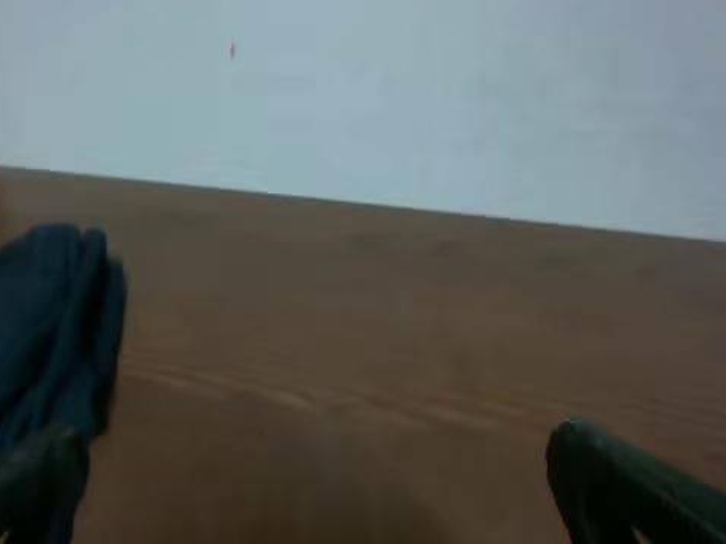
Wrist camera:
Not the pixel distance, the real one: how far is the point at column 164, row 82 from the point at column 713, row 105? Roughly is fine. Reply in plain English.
The actual distance between the point at column 164, row 82 and the point at column 713, row 105 is close to 0.60 m.

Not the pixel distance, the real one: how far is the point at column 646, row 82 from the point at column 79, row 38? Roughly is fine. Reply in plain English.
The actual distance between the point at column 646, row 82 and the point at column 79, row 38 is close to 0.63 m.

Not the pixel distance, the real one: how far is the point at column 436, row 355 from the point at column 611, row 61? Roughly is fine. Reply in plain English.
The actual distance between the point at column 436, row 355 and the point at column 611, row 61 is close to 0.37 m.

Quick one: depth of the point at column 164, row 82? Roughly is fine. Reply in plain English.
The camera sees the point at column 164, row 82 at a depth of 0.56 m.

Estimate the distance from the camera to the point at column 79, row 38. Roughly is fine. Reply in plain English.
The picture puts the point at column 79, row 38 at a depth of 0.55 m.

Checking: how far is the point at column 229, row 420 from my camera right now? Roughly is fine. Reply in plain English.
The distance from the camera to the point at column 229, row 420 is 0.31 m.

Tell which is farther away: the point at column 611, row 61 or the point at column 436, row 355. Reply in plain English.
Of the point at column 611, row 61 and the point at column 436, row 355, the more distant from the viewpoint is the point at column 611, row 61.

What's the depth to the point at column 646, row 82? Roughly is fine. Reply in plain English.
The z-distance from the camera to the point at column 646, row 82 is 0.53 m.

